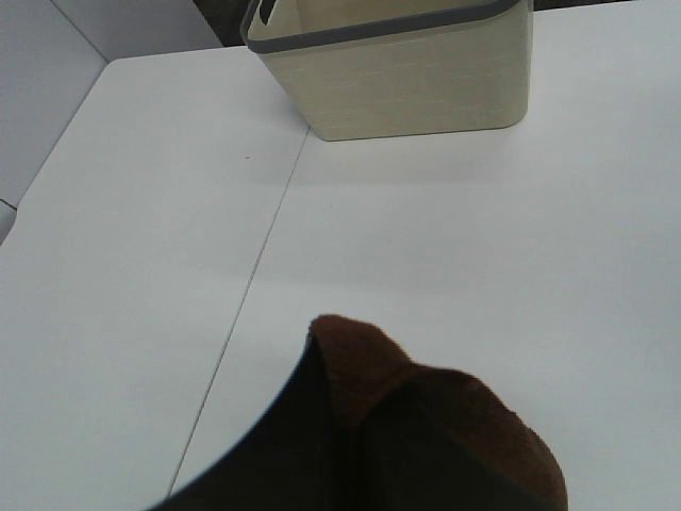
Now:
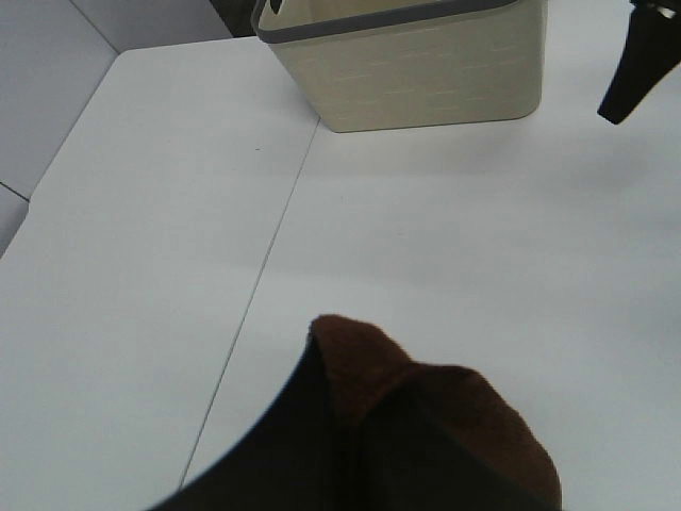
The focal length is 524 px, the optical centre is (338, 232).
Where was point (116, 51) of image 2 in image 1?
[106, 60]
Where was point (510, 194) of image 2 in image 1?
[497, 201]
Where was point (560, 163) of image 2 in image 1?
[546, 171]
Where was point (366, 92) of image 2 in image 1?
[355, 101]
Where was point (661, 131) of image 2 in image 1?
[644, 139]
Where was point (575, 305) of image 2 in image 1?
[561, 310]
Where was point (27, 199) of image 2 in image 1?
[14, 208]
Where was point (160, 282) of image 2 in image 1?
[149, 290]
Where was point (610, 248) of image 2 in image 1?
[595, 254]
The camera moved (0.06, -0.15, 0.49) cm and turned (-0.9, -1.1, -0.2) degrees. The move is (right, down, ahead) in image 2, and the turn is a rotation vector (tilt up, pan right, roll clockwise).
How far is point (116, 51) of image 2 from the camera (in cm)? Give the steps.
Match in image 1: (106, 60)
Lens distortion: small
Corrected for the turn = (106, 60) rotated by (0.9, 1.1, 0.2) degrees = (117, 52)
Disparity in x = 117 - 116 = 1 px, too small to triangulate
Estimated depth ≈ 120.0 cm
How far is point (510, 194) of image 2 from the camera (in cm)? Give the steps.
Match in image 1: (497, 201)
Lens distortion: small
Corrected for the turn = (497, 201) rotated by (0.9, 1.1, 0.2) degrees = (508, 193)
Disparity in x = 508 - 510 = -2 px, too small to triangulate
Estimated depth ≈ 64.8 cm
